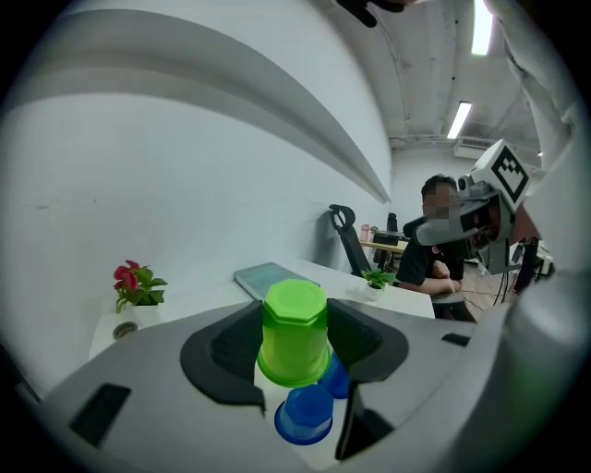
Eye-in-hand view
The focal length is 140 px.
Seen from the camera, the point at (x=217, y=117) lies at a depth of 32.8 cm.
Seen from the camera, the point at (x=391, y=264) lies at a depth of 225.0 cm.
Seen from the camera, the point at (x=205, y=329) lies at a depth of 4.9 cm.
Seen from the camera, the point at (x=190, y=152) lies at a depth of 30.2 cm.
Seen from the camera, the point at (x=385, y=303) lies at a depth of 35.0 cm.
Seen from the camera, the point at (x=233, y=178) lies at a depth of 41.6 cm.
